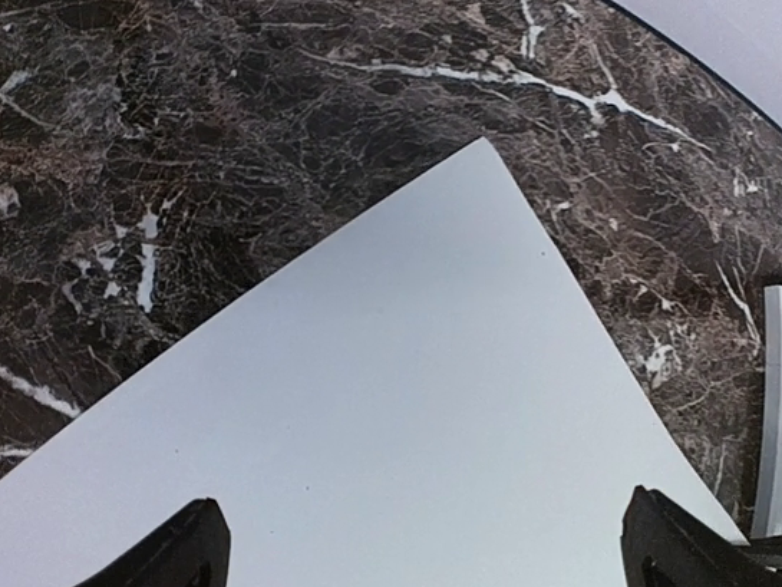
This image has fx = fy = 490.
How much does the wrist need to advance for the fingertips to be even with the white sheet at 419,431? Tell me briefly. Looks like 93 mm.
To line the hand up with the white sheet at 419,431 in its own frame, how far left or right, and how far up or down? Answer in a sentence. Move 1 mm to the left and 57 mm down.
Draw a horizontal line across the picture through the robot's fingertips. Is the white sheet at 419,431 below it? No.
